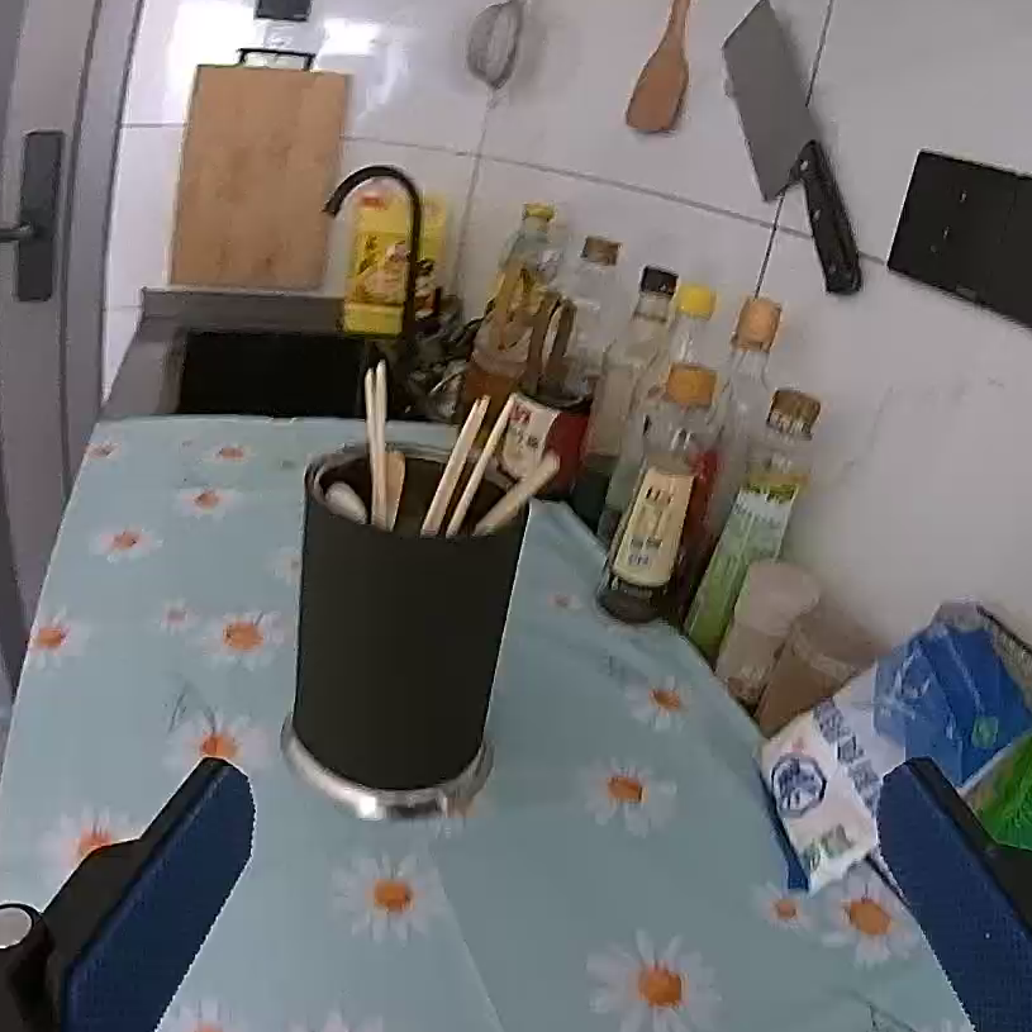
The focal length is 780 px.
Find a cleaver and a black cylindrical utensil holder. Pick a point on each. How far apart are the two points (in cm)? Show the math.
Cleaver: pixel (767, 84), depth ~ 55.2 cm
Black cylindrical utensil holder: pixel (402, 614), depth ~ 33.7 cm
Difference in the image plane ~ 47.8 cm
Depth difference = 55.2 - 33.7 = 21.5 cm
Distance = sqrt(difference in the image plane**2 + depth difference**2) = sqrt(47.8**2 + 21.5**2) = 52.4 cm
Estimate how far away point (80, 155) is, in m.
0.93
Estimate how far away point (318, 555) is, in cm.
33.7
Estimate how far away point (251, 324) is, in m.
1.14
